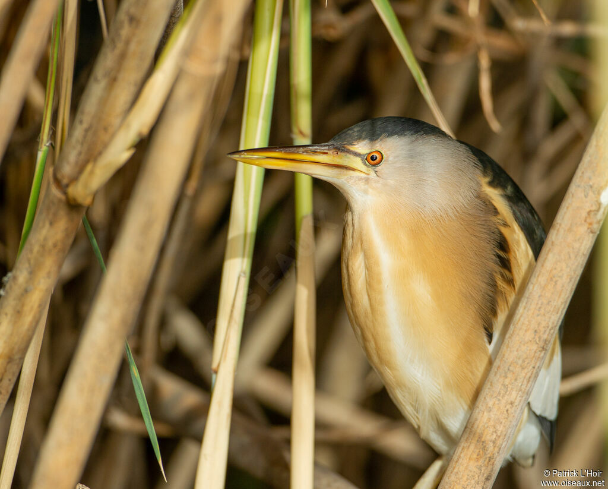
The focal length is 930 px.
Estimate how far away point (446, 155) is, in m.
0.424
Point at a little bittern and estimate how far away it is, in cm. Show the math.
Location: (431, 268)
Edge pixels: (368, 122), (526, 465)
Apparent size = sqrt((526 - 368)^2 + (465 - 122)^2) = 378 px
True size ≈ 17.0 cm
Depth = focal length * true size / apparent size = 930 * 17.0 / 378 = 41.8 cm
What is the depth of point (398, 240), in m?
0.412
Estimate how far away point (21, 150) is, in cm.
52.1
